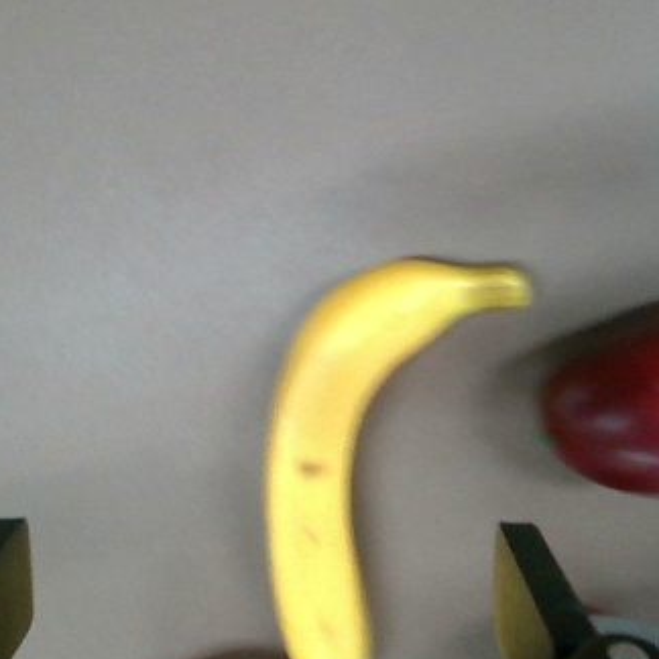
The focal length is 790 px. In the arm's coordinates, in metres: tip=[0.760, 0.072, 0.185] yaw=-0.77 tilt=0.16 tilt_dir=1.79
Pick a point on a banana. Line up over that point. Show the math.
Banana: at (334, 478)
Spot straight below the gripper: (335, 425)
Offset right in the picture ≈ -0.001 m
Offset up in the picture ≈ -0.020 m
Picture right, in the arm's axes = (cos(yaw), sin(yaw)) = (cos(-0.77), sin(-0.77)) = (0.718, -0.696)
Picture up, in the arm's axes = (-sin(yaw), cos(yaw)) = (0.696, 0.718)
Move = offset right × picture right + offset up × picture up = -0.001 × (0.718, -0.696) + (-0.020) × (0.696, 0.718) = (-0.015, -0.014) m
Goal = tip + move = (0.760, 0.072) + (-0.015, -0.014) = (0.745, 0.058) m
Distance to move = √((-0.015)² + (-0.014)²) = 0.021 m
Lined up before moving (within 0.02 m)? 0.021 ≥ 0.02, so no
